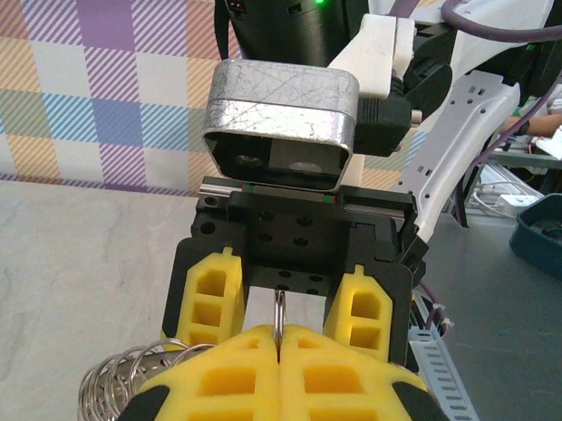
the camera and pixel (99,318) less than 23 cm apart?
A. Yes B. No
B

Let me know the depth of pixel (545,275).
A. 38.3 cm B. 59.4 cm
B

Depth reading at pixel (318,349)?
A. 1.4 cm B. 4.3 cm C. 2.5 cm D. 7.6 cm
D

